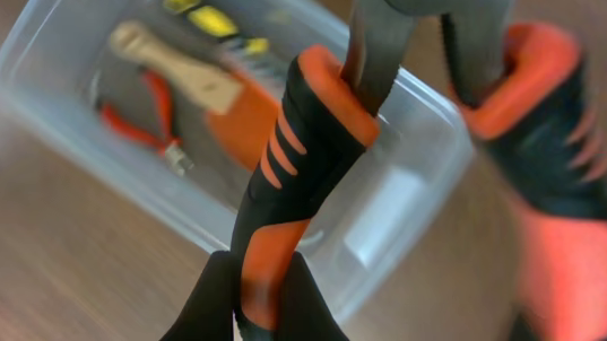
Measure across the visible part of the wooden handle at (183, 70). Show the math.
Physical size: about 13.7 cm
Edge pixels: (115, 29), (233, 101)
Size in the image = sqrt((233 - 115)^2 + (101 - 29)^2) = 138 px
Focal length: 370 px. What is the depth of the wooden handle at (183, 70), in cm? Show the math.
Depth = focal length * physical size / size in the image = 370 * 13.7 / 138 = 36.7 cm
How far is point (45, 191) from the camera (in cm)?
36.6
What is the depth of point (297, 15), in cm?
36.1
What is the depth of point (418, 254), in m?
0.36
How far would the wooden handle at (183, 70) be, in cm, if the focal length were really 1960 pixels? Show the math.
Depth = focal length * physical size / size in the image = 1960 * 13.7 / 138 = 194.6 cm
